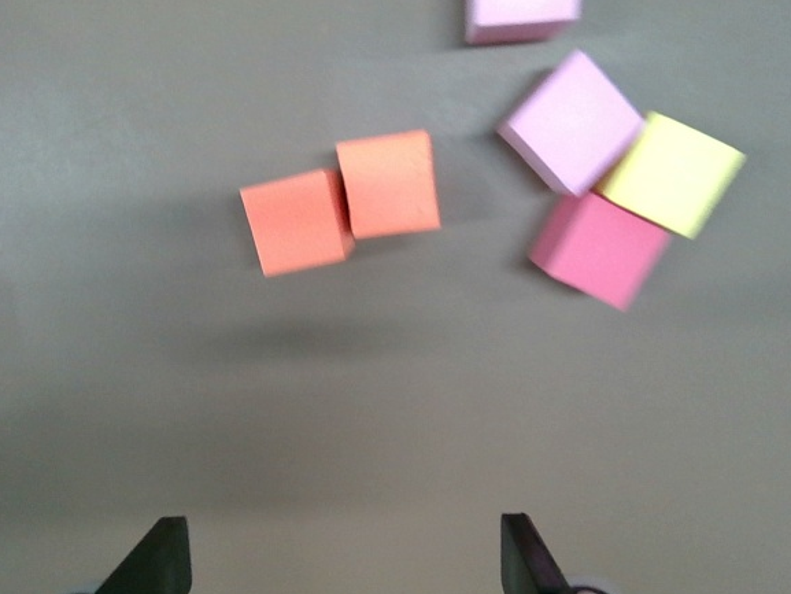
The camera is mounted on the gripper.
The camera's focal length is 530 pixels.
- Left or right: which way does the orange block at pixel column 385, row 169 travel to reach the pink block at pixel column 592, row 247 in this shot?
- right
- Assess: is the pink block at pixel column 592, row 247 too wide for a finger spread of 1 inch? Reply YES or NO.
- YES
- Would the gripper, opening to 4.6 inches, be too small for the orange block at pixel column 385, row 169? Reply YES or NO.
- NO
